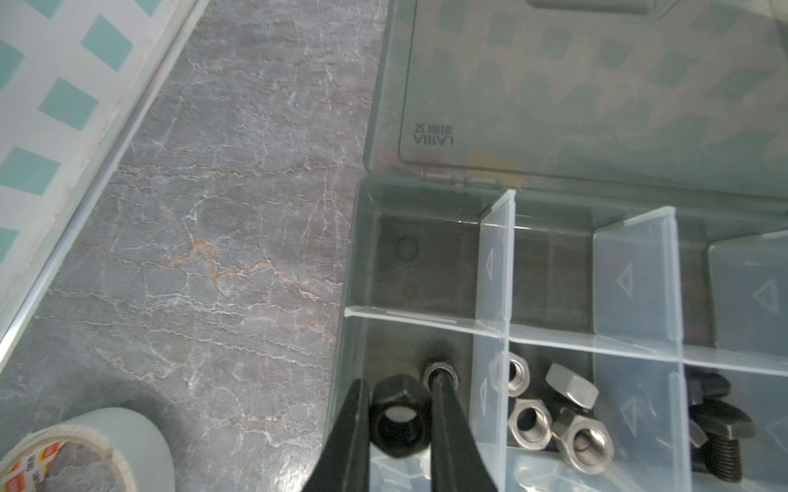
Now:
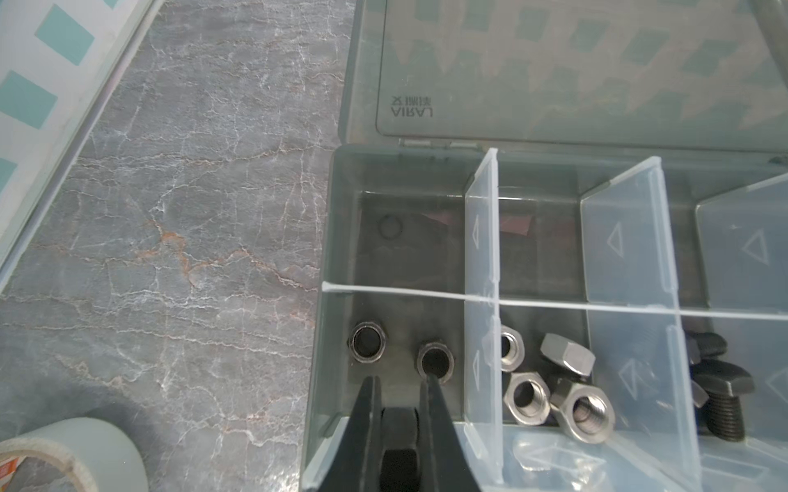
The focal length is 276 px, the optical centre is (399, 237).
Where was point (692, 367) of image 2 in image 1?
[693, 409]
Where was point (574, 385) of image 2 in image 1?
[576, 417]
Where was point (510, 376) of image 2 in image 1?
[515, 401]
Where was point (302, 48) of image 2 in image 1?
[329, 68]
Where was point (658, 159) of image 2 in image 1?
[672, 209]
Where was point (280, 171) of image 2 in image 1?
[305, 187]
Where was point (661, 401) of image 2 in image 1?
[660, 439]
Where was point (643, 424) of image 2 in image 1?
[641, 461]
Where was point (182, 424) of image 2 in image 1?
[207, 421]
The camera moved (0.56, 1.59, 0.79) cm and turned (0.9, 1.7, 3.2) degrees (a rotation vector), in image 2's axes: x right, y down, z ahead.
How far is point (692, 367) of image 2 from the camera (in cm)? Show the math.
In image 1: (693, 409)
Lens distortion: small, but non-square pixels can throw off triangulation
Depth by eye ≈ 14.6 cm
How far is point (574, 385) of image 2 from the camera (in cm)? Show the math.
In image 1: (576, 417)
Lens distortion: small, but non-square pixels can throw off triangulation
Depth by eye ≈ 13.6 cm
